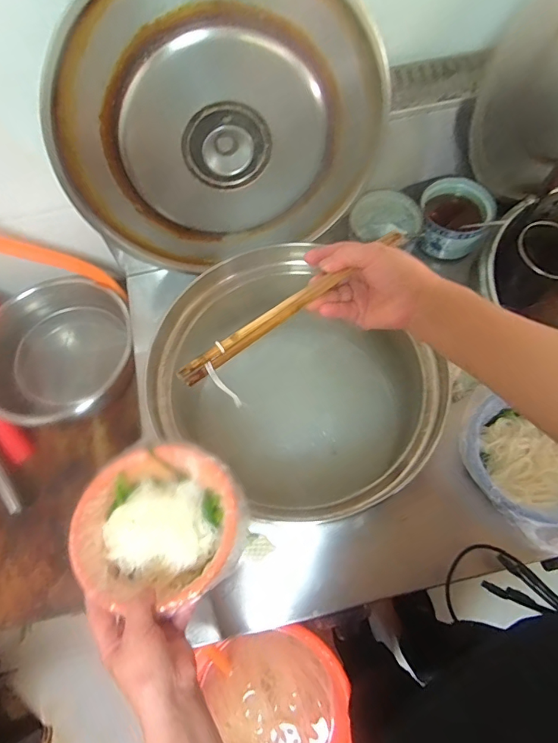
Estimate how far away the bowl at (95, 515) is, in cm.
53.7
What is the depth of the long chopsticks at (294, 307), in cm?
44.1
